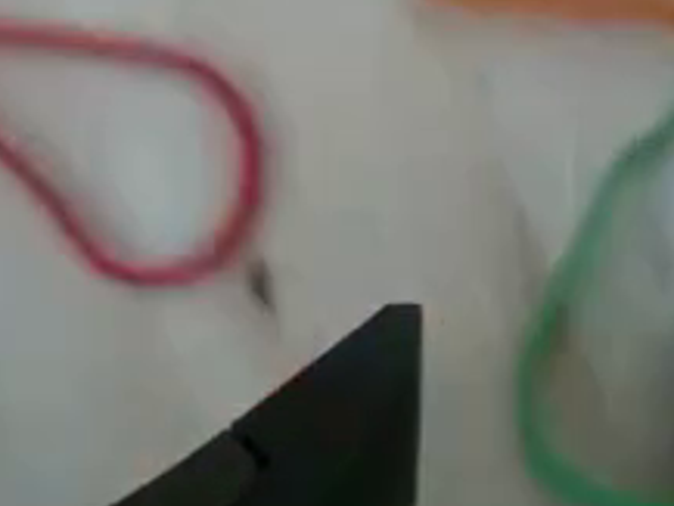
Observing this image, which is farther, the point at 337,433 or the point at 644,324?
the point at 644,324

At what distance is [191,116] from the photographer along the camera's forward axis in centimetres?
13.2

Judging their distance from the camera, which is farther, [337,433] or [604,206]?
[604,206]

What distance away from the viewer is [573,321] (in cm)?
11.8

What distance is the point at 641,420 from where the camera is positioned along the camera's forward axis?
11.4 cm

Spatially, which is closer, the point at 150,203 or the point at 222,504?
the point at 222,504

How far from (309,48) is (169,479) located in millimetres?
73

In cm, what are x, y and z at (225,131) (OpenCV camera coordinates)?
(-1.4, -1.6, 13.1)

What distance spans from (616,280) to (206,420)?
0.171 ft

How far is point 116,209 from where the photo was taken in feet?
0.436

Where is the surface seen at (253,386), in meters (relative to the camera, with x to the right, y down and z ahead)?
(-0.010, 0.016, 0.126)

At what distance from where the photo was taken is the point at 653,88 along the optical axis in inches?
4.66

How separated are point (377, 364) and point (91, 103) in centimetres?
6.6

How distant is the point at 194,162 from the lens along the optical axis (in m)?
0.131

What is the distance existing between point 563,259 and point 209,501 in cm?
6.5

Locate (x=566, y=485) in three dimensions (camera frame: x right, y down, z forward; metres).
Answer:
(0.027, 0.027, 0.115)

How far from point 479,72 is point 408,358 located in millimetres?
46

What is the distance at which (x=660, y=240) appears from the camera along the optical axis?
0.381 ft

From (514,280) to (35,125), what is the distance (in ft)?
0.217

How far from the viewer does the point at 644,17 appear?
12.0cm

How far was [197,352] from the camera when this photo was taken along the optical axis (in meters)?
0.128
